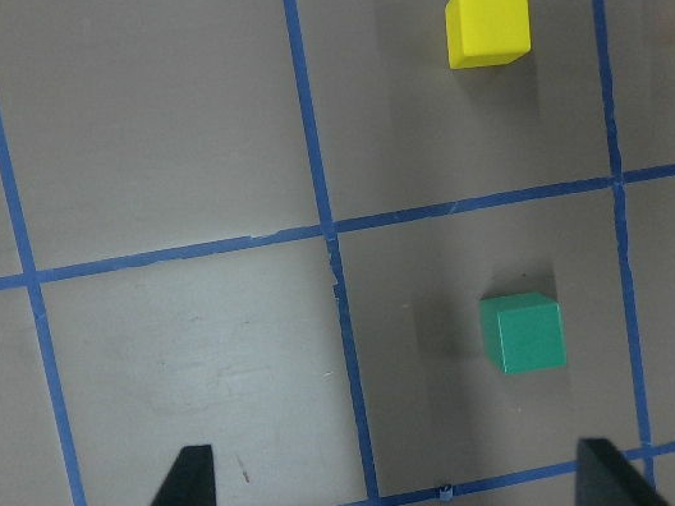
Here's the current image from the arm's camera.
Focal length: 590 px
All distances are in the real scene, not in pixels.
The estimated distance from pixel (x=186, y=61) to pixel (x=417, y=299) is 0.265 m.
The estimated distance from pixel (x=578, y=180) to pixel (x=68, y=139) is 0.411 m.
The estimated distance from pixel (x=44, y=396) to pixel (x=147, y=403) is 0.083 m.
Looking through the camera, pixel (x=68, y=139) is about 0.464 m away.
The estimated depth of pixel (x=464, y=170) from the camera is 0.481 m.
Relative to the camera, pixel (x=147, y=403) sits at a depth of 0.491 m.
